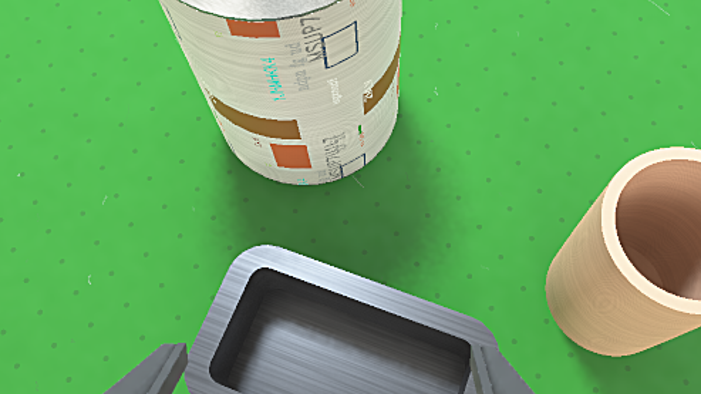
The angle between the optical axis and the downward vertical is 23 degrees.
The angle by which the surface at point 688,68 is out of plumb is 90 degrees.
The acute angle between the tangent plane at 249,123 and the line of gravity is 0 degrees.
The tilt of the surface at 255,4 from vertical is 45 degrees.
